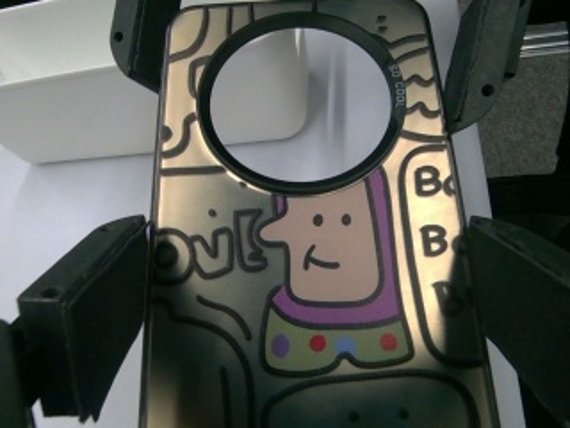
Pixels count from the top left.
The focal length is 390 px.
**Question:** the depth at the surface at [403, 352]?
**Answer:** 80 mm

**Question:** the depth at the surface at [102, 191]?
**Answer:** 309 mm

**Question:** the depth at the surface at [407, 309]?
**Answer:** 83 mm

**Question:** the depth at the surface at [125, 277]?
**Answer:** 73 mm

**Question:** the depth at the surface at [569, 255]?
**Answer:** 70 mm

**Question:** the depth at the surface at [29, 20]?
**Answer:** 308 mm

